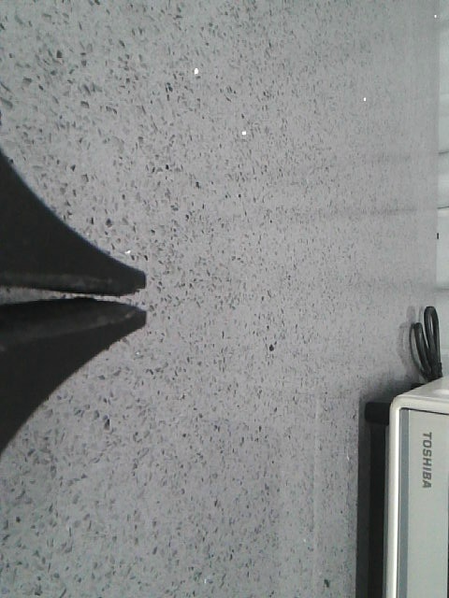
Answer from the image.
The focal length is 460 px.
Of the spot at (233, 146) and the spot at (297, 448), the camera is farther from the spot at (297, 448).
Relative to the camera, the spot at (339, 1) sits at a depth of 0.347m.
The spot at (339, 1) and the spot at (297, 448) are 0.324m apart.
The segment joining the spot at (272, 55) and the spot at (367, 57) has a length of 0.167m.
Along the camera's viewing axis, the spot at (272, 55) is 0.269m out.
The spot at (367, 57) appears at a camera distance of 0.395m.
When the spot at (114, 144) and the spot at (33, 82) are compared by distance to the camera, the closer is the spot at (33, 82).
